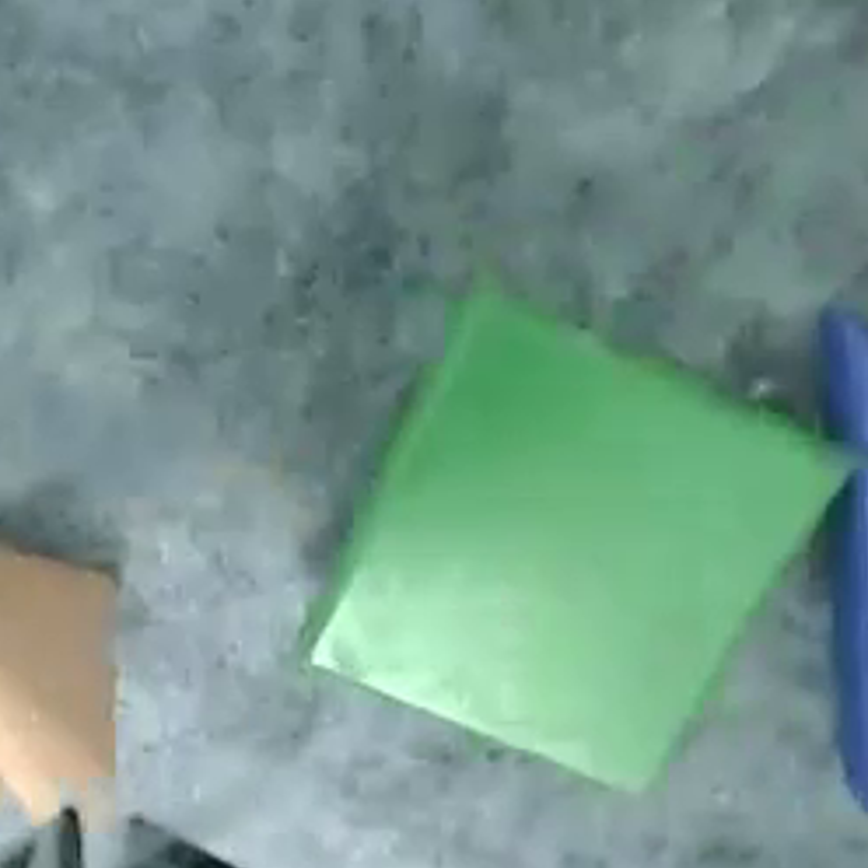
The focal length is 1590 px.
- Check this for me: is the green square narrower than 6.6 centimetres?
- Yes
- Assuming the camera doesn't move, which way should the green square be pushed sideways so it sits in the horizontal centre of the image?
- Left
